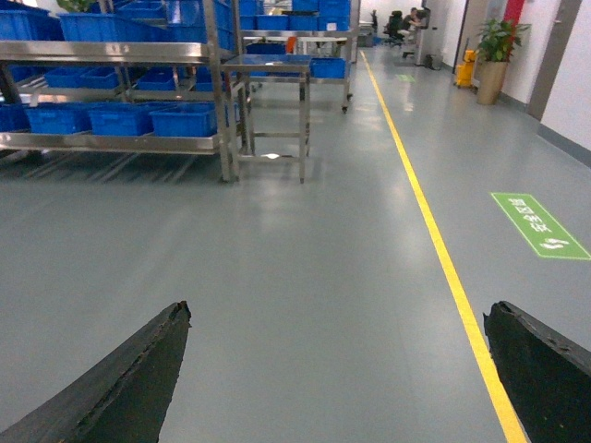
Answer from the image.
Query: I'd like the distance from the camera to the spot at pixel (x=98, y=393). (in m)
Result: 0.07
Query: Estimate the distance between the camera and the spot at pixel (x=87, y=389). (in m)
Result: 0.07
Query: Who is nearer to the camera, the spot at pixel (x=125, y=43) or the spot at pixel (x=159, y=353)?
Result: spot at pixel (x=159, y=353)
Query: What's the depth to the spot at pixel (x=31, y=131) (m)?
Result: 2.47
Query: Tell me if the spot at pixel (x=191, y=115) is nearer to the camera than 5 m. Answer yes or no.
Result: yes
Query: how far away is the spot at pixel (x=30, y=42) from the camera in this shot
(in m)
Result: 2.10
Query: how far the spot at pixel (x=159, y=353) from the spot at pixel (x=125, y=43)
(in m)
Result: 2.45
